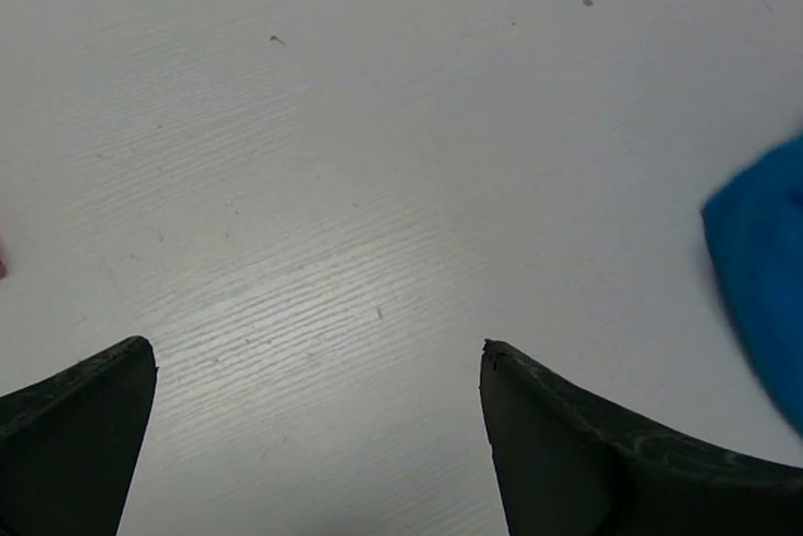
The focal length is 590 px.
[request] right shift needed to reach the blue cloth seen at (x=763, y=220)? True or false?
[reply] true
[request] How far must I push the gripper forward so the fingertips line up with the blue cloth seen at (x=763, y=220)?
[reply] The blue cloth seen at (x=763, y=220): 16.5 centimeters.
